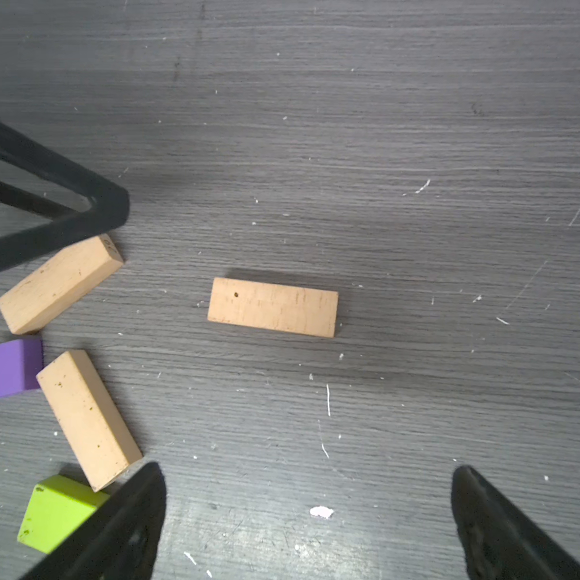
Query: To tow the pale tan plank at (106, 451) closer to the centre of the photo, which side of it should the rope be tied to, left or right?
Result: right
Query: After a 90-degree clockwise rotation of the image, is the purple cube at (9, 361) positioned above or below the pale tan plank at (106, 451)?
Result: above
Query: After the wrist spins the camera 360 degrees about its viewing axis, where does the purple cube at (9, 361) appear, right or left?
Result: left
